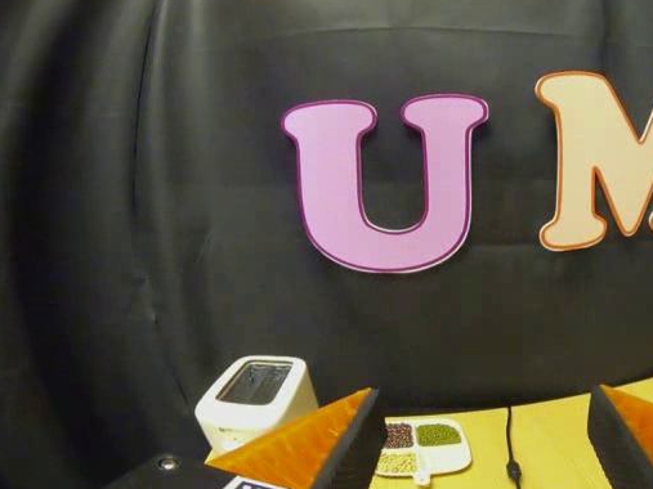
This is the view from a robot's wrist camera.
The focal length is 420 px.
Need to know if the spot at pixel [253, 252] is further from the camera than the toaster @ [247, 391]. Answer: yes
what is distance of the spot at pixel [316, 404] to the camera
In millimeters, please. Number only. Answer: 620
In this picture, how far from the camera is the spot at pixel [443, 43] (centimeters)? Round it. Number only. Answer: 51
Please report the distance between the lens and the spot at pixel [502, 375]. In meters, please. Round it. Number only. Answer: 0.61
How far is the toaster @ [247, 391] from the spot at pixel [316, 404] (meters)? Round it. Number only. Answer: 0.15
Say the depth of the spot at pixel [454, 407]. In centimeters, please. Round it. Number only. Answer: 65
